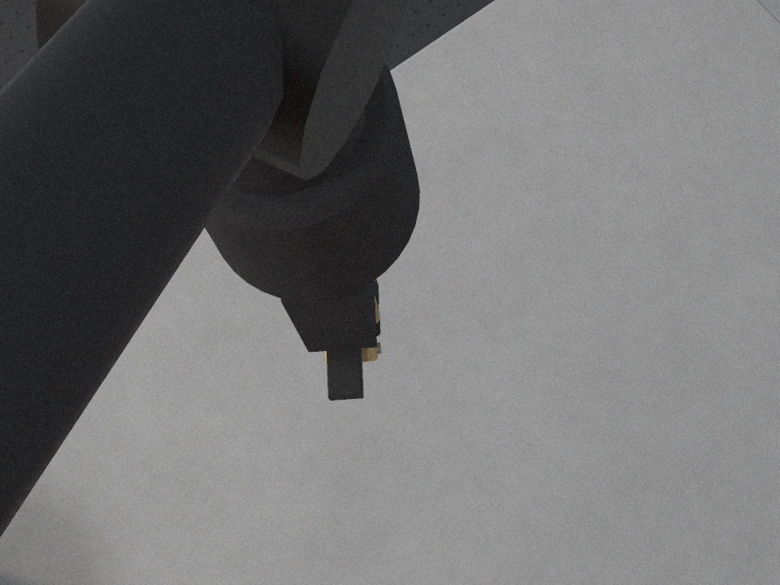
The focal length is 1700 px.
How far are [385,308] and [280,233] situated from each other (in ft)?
1.33

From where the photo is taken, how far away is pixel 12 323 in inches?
11.51

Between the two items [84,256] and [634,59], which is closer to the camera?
[84,256]

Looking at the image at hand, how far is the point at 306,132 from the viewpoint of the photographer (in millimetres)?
410

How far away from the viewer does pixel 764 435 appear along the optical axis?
0.88m

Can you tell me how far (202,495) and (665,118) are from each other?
13.06 inches

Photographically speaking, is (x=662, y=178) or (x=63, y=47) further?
(x=662, y=178)

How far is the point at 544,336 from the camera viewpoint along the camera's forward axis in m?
0.89

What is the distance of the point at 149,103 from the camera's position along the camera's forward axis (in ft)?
1.15

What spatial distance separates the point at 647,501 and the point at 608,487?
21 mm

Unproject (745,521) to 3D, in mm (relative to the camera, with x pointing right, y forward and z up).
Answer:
(180, 859, -116)

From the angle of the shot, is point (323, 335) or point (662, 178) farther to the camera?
point (662, 178)

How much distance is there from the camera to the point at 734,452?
873 millimetres

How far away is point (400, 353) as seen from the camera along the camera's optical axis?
887 millimetres

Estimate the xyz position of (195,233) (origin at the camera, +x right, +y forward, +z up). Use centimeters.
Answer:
(-4.2, 36.3, 1.3)

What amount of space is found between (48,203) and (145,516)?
0.55m

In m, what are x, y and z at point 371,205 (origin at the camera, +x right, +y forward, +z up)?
(-0.005, 0.504, 0.026)

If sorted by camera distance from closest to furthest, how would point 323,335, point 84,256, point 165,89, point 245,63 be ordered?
1. point 84,256
2. point 165,89
3. point 245,63
4. point 323,335

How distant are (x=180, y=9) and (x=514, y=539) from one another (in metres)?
0.52

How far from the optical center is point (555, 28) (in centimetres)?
96.7

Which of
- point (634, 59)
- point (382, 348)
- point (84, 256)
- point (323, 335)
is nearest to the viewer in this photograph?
point (84, 256)

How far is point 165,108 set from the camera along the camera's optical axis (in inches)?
13.83

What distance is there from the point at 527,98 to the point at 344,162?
0.47 metres
